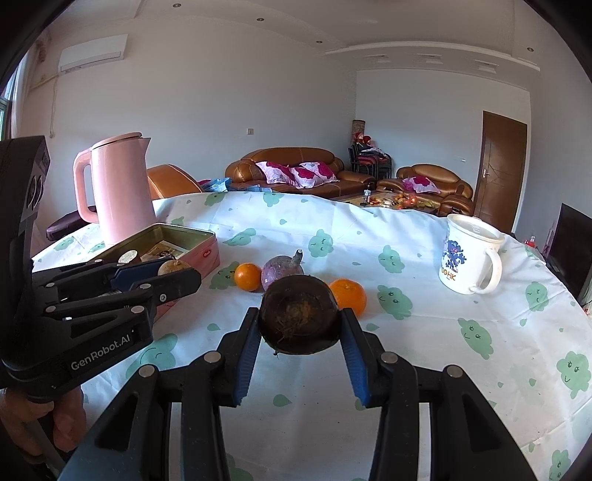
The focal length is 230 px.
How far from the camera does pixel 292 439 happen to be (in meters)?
0.120

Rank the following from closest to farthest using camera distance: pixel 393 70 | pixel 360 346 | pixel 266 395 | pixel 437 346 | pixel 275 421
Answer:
pixel 360 346 < pixel 275 421 < pixel 266 395 < pixel 437 346 < pixel 393 70

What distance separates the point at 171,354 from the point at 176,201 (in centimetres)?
41.9

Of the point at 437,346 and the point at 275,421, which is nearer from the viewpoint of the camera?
the point at 275,421

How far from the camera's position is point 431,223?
369 millimetres

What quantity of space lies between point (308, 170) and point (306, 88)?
156.0 cm

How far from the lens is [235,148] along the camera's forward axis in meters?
2.599

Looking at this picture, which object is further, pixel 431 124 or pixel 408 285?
pixel 431 124

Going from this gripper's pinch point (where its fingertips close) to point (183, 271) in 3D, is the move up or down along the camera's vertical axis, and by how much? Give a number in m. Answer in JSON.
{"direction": "up", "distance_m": 0.025}

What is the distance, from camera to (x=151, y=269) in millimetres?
146

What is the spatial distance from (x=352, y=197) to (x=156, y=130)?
2201mm

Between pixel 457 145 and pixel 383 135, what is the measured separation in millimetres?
1475

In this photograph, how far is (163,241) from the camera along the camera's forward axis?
366 mm

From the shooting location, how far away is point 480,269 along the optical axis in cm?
24.1

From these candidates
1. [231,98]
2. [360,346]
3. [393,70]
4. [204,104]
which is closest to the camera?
[360,346]

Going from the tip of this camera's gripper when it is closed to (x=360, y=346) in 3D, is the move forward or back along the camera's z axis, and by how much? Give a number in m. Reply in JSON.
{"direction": "back", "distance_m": 0.046}

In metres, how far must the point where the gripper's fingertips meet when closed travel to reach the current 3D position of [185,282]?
0.079

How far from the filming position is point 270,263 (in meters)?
0.255

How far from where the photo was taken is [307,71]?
2808 mm

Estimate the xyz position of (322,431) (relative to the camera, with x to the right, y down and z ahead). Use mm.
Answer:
(17, 126, 125)

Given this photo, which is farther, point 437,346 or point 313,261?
point 313,261

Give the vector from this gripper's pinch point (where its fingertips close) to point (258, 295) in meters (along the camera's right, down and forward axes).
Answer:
(-0.049, 0.012, 0.139)

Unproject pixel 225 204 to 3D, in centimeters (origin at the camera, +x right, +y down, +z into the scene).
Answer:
(-15.7, -10.8, 45.9)

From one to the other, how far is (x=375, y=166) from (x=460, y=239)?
3.819 meters

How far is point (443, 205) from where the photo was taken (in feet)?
8.403

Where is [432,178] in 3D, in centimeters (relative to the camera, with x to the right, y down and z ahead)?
(214.1, -122.9, 303.8)

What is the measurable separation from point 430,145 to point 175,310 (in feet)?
14.322
